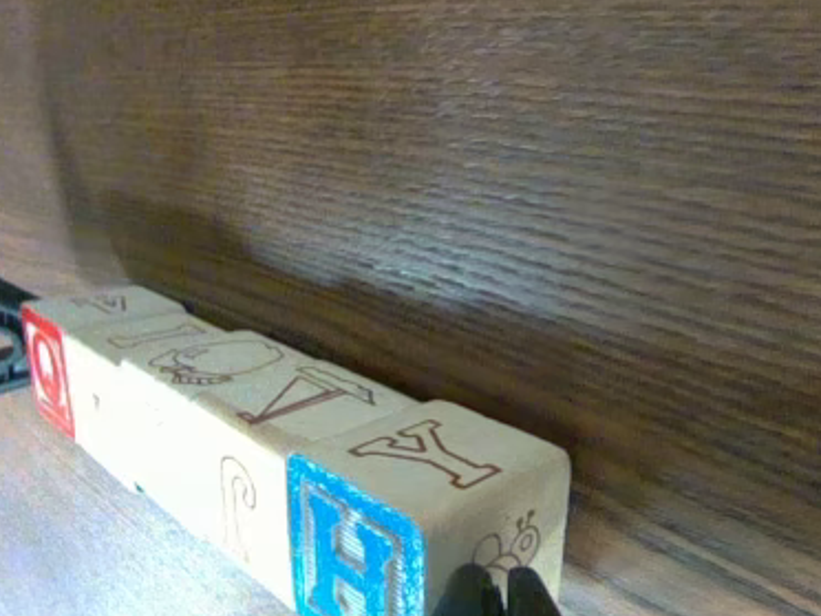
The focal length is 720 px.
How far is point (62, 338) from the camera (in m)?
0.163
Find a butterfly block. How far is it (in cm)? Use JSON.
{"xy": [427, 493], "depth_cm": 9.8}
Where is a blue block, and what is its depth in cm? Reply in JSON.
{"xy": [358, 542], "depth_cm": 10.1}
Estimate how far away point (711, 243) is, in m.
0.094
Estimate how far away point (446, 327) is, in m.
0.128
